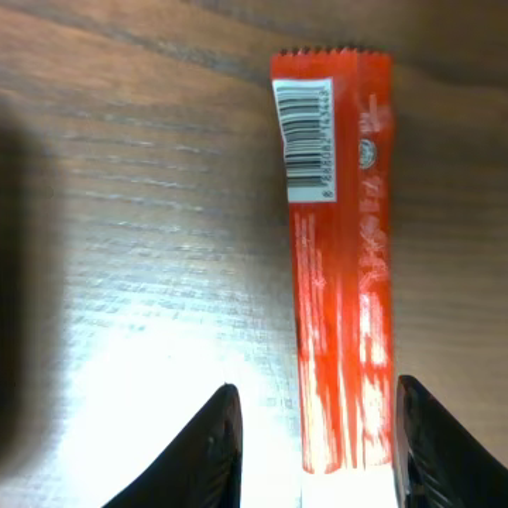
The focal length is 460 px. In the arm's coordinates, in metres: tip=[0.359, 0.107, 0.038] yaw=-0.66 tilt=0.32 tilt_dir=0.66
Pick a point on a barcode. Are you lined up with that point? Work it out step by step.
Barcode: pixel (304, 98)
Spot straight below the gripper: (297, 359)
Gap right in the image ≈ 0.002 m
Gap up in the image ≈ 0.072 m
Image right, in the arm's axes = (cos(yaw), sin(yaw)) = (cos(-0.66), sin(-0.66)) = (0.790, -0.613)
Image up, in the arm's axes = (-sin(yaw), cos(yaw)) = (0.613, 0.790)
Move = gap right × image right + gap up × image up = 0.002 × (0.790, -0.613) + 0.072 × (0.613, 0.790) = (0.046, 0.056) m
Goal = tip + move = (0.359, 0.107) + (0.046, 0.056) = (0.405, 0.163) m
Length of the move = √(0.046² + 0.056²) = 0.072 m
Lined up (within 0.02 m)? 0.072 ≥ 0.02, so no
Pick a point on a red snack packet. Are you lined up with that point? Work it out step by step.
Red snack packet: pixel (332, 82)
Spot straight below the gripper: (297, 359)
Gap right in the image ≈ 0.010 m
Gap up in the image ≈ 0.076 m
Image right, in the arm's axes = (cos(yaw), sin(yaw)) = (cos(-0.66), sin(-0.66)) = (0.790, -0.613)
Image up, in the arm's axes = (-sin(yaw), cos(yaw)) = (0.613, 0.790)
Move = gap right × image right + gap up × image up = 0.010 × (0.790, -0.613) + 0.076 × (0.613, 0.790) = (0.054, 0.054) m
Goal = tip + move = (0.359, 0.107) + (0.054, 0.054) = (0.413, 0.161) m
Length of the move = √(0.054² + 0.054²) = 0.076 m
Lined up (within 0.02 m)? 0.076 ≥ 0.02, so no
